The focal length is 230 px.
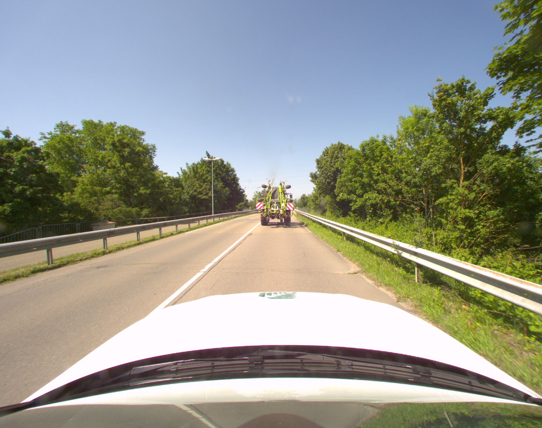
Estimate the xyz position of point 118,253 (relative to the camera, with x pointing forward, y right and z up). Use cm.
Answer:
(792, -511, -130)

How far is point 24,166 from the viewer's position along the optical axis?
14538 mm

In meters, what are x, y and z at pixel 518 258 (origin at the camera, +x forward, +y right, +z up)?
(5.46, 5.88, -1.04)

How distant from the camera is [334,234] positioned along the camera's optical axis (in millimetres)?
10996

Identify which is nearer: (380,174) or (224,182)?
(380,174)

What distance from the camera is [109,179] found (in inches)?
877

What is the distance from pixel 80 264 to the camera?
651 centimetres

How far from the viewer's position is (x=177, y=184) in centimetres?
3121

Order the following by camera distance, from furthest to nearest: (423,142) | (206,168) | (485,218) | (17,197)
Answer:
(206,168), (17,197), (423,142), (485,218)

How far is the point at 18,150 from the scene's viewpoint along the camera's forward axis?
15.0 metres

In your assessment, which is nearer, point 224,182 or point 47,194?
point 47,194

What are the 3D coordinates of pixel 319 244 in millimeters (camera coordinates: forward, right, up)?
(9179, 1911, -1176)

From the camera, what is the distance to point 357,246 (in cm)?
803

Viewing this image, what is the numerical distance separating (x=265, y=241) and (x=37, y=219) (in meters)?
14.9

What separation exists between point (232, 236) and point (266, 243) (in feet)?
9.55

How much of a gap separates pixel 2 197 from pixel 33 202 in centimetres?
163

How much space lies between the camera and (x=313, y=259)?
6.71 meters

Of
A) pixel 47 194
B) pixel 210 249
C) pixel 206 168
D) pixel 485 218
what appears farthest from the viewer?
pixel 206 168

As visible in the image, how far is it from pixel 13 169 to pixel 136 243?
36.6 ft

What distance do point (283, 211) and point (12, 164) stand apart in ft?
63.2

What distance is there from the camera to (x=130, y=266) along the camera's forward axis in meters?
6.09

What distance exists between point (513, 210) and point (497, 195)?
1653 millimetres

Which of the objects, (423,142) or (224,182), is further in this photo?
(224,182)
